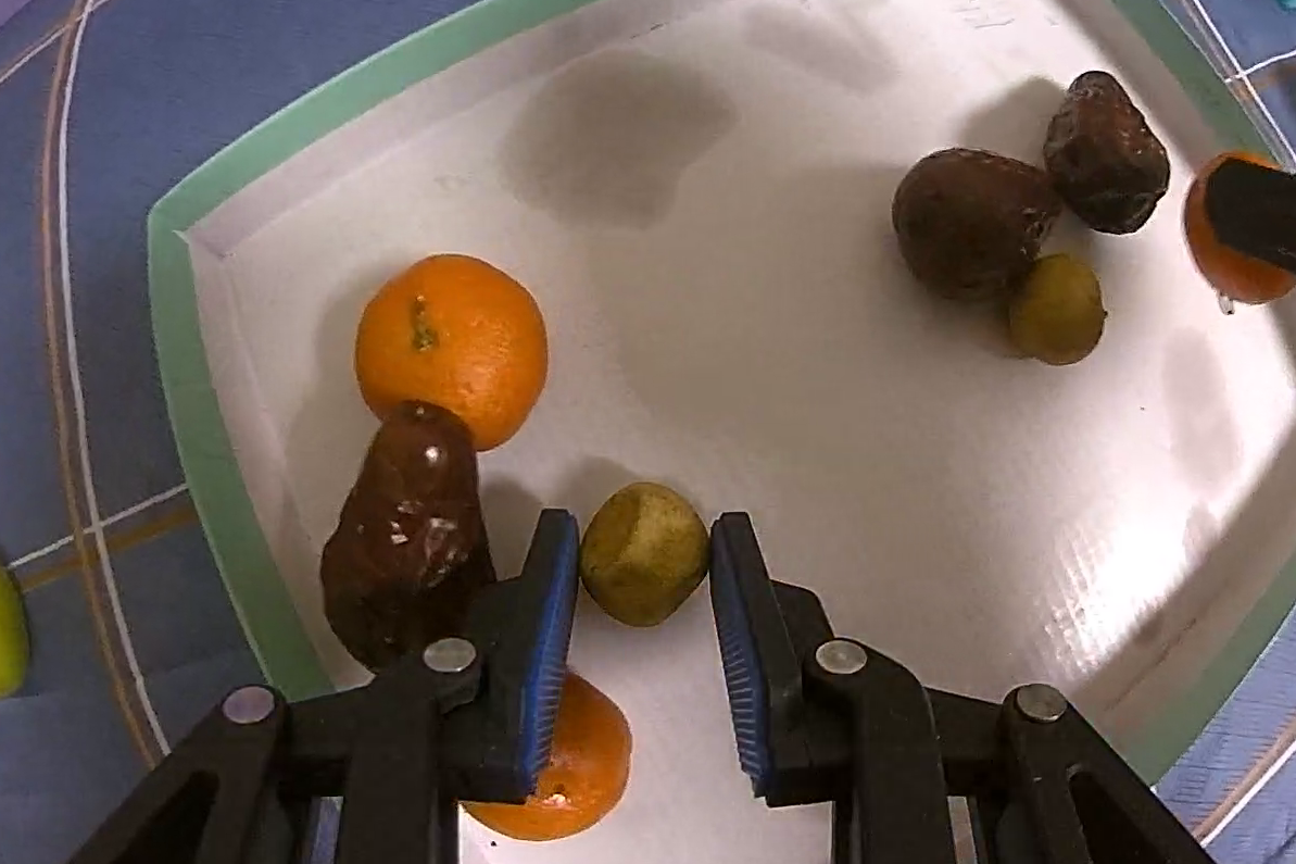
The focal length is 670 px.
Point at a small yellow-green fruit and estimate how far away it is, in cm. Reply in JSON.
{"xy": [642, 566], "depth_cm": 11.3}
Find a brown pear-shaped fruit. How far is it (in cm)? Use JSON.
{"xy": [406, 554], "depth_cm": 10.0}
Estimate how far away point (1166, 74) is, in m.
0.151
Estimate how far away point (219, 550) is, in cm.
10.7
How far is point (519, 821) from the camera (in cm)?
9.5
